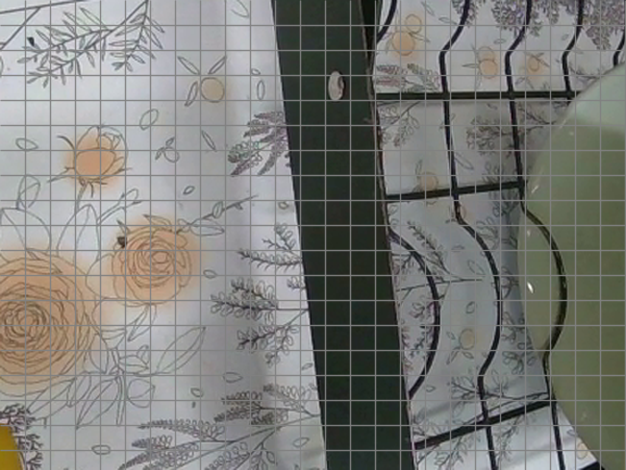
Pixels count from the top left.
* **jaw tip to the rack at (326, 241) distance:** 10 cm
